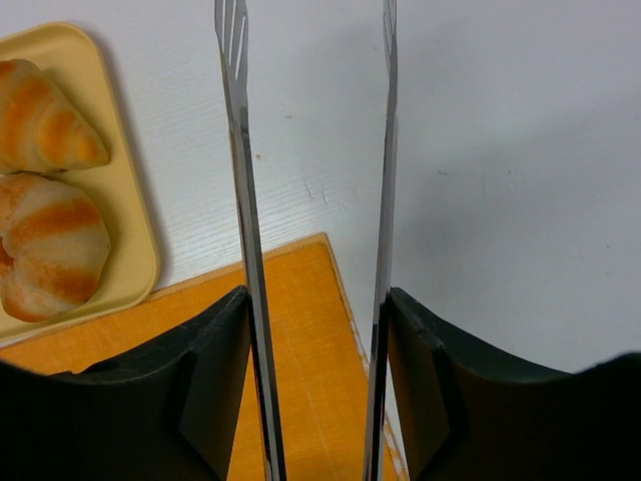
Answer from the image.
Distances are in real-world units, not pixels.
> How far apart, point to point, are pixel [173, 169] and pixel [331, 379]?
~7.8 inches
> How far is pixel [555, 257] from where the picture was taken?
~11.1 inches
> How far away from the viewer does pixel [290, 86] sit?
~11.4 inches
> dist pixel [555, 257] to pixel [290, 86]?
~9.0 inches
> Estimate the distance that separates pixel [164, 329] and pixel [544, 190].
~11.9 inches
